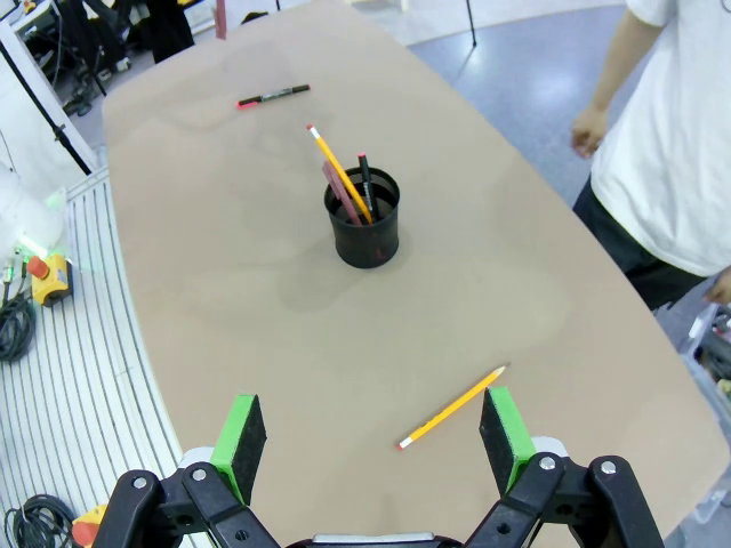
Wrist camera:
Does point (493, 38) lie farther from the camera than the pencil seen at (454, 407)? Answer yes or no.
Yes.
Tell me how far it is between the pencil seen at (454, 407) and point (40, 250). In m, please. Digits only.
0.849
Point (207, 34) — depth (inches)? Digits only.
95.0
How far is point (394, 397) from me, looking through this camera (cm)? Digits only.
44.9
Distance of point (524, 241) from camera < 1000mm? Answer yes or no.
Yes.
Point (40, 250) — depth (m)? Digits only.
0.686
